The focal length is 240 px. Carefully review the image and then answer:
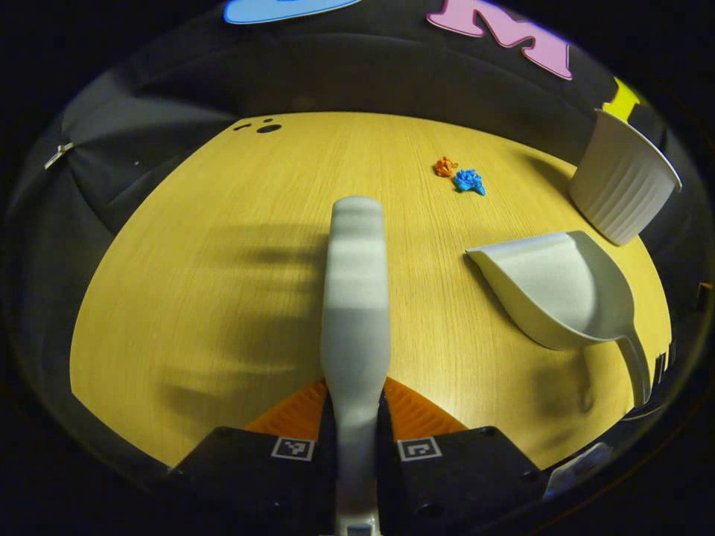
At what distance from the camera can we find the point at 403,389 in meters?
0.116

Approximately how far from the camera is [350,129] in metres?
0.393

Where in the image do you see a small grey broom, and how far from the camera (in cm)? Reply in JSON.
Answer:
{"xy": [355, 297], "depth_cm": 12.1}

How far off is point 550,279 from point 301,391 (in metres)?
0.264

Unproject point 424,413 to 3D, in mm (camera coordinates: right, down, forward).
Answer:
(32, 79, 91)

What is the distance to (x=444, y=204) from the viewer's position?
0.861ft

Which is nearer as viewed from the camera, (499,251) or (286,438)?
(286,438)

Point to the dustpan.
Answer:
[563, 294]

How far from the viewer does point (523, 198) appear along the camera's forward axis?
29.3cm

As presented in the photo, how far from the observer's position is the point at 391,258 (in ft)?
0.694

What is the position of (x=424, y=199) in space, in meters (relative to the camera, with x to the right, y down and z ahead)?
(0.080, -0.092, 0.264)

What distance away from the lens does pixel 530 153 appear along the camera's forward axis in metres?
0.435

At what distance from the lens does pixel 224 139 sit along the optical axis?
386 millimetres

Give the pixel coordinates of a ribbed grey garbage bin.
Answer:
(619, 179)

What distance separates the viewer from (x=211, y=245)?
0.208 meters

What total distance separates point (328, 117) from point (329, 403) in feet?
1.910

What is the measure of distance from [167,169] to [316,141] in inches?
18.68

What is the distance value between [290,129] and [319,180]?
24.3 cm

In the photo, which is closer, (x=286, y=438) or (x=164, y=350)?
(x=286, y=438)

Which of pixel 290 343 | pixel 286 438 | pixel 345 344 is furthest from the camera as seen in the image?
pixel 290 343
